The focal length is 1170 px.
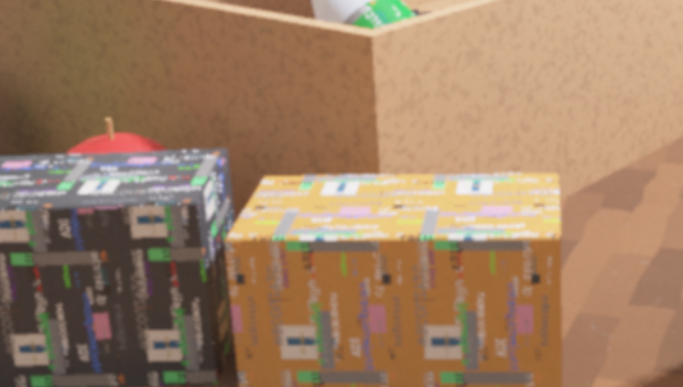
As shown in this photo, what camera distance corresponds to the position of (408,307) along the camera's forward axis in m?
0.433

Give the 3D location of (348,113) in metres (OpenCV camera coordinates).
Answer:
(0.003, -0.036, 0.527)

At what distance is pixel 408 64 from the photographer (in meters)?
0.521

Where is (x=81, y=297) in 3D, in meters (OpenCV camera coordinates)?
(-0.100, 0.040, 0.467)

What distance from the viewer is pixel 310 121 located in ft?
1.798

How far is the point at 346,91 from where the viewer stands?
0.524 m

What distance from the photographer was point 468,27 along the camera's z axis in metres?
0.545

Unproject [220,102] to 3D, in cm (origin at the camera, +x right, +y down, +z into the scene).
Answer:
(-6.0, -4.6, 59.4)

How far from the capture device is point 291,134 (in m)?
0.561

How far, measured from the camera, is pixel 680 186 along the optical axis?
636mm

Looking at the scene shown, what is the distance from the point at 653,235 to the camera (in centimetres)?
57.8

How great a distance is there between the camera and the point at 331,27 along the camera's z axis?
20.52 inches

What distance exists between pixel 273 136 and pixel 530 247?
0.190 metres
